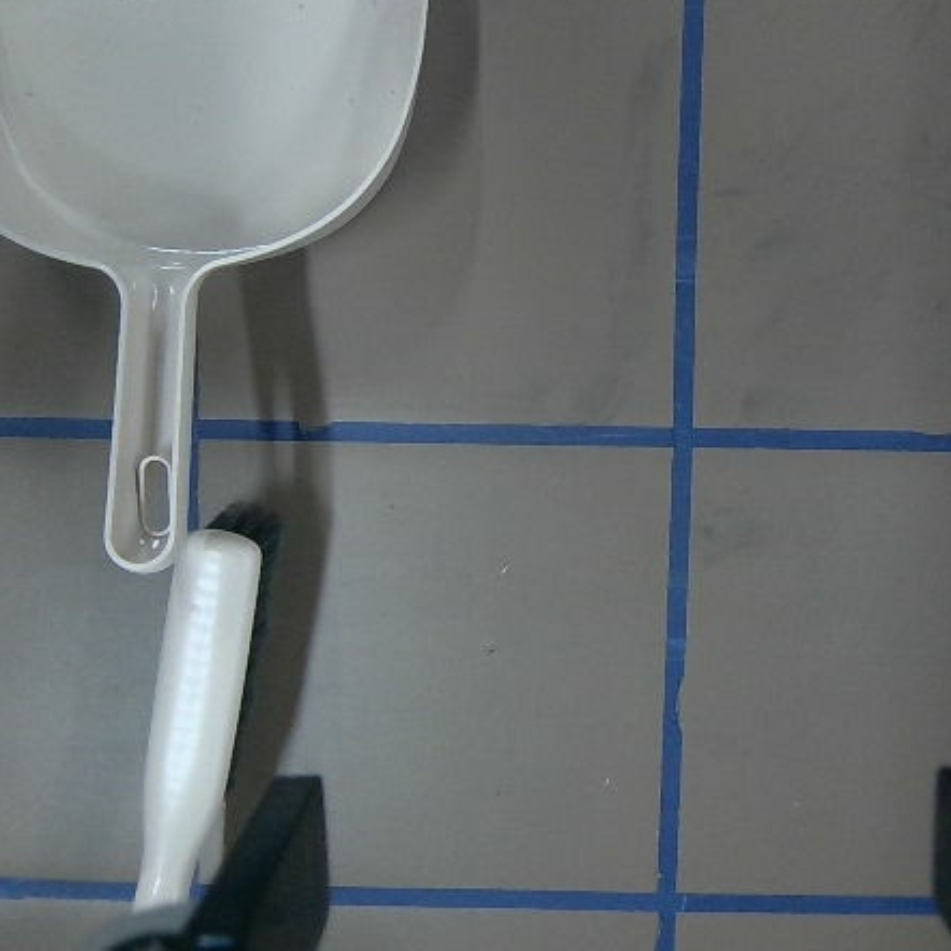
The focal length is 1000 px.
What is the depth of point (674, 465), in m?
0.494
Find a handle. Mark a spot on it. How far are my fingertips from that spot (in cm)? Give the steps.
Where the fingertips would meet: at (627, 797), depth: about 16.0 cm
Handle: at (149, 455), depth: about 41.7 cm
Ahead = object depth - fingertip depth = 41.7 - 16.0 = 25.7 cm
Right of the fingertips: about -18.0 cm
Down from the fingertips: about -5.1 cm
Distance = sqrt(ahead^2 + right^2 + down^2) = sqrt(25.7^2 + (-18.0)^2 + (-5.1)^2) = 31.8 cm
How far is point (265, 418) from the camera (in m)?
0.493
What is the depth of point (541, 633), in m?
0.500
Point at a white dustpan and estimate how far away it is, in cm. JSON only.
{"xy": [164, 110], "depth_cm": 47.9}
